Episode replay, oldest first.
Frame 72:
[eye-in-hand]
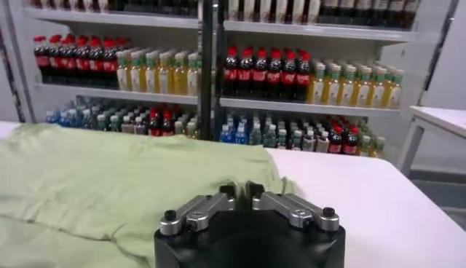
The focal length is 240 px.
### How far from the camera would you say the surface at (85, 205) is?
Somewhere near 319 millimetres.

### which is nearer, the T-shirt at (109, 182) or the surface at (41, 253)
Should be the surface at (41, 253).

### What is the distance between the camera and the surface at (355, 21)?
It's 1123 millimetres away.

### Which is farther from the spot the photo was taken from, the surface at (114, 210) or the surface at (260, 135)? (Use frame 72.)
The surface at (260, 135), I'd say.

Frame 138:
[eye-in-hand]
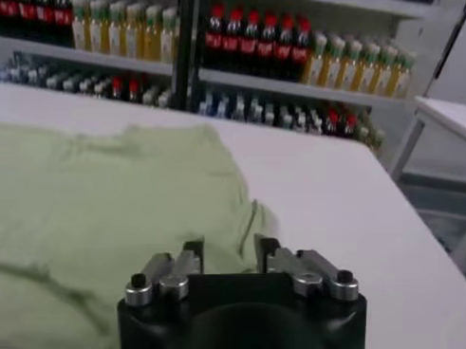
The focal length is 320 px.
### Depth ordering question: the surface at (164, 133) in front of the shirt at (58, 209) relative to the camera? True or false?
false

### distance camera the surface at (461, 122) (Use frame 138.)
About 1002 millimetres from the camera.

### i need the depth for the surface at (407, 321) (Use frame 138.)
Approximately 307 millimetres.

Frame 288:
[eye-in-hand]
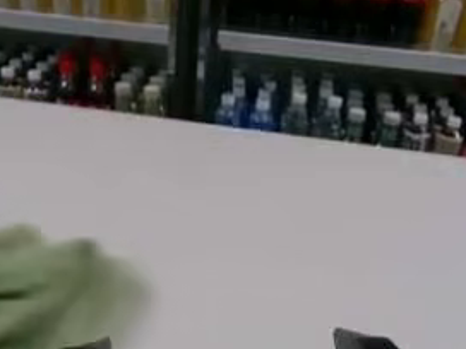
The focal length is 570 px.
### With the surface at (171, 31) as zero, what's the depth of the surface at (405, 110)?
207 millimetres.

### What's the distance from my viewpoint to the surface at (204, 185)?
Roughly 500 millimetres.

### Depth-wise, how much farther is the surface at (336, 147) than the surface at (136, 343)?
by 267 millimetres

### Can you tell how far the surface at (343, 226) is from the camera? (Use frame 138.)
It's about 420 millimetres away.

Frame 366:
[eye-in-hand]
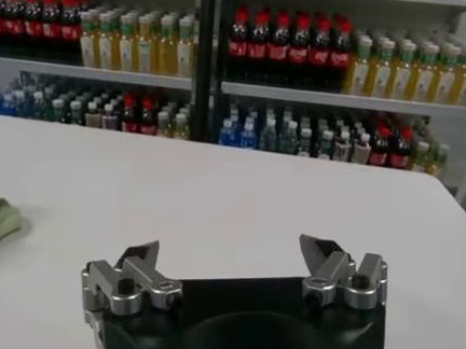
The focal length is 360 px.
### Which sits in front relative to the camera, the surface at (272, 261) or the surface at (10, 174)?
I'd say the surface at (272, 261).

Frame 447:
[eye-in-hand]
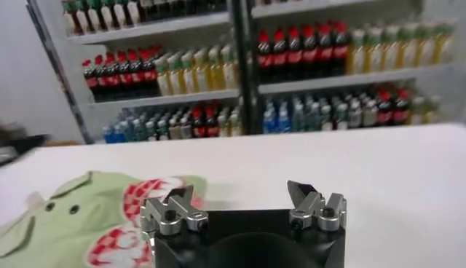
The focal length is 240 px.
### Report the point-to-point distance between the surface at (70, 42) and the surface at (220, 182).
It's about 1355 millimetres.

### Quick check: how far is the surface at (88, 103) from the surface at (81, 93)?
Just about 130 millimetres.

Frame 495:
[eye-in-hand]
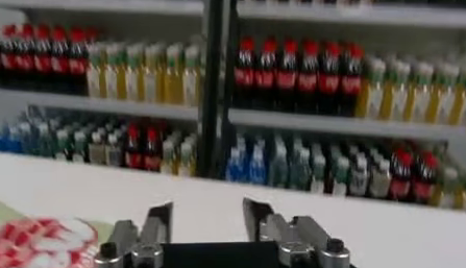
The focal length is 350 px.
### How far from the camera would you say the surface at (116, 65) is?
Roughly 1244 millimetres from the viewpoint.

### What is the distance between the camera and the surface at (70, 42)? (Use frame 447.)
Looks like 1288 millimetres.

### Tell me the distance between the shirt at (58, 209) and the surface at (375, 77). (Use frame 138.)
It's about 1337 millimetres.

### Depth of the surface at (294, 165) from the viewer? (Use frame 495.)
Close to 1258 millimetres.

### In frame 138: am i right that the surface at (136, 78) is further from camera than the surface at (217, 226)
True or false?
true

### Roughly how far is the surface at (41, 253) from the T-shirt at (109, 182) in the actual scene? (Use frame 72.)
About 132 millimetres.

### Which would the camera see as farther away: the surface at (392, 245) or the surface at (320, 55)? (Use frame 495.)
I'd go with the surface at (320, 55).

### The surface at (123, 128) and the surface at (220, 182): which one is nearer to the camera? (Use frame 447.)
It's the surface at (220, 182).

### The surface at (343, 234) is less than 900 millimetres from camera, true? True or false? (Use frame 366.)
true

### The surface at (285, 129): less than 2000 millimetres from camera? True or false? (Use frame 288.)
true

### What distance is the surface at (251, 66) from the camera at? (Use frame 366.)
Maybe 1299 millimetres.

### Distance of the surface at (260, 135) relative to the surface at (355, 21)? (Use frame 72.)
705 millimetres

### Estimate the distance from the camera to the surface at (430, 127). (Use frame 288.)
The camera is 1377 millimetres from the surface at (430, 127).

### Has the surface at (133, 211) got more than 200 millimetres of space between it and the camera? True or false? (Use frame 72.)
true

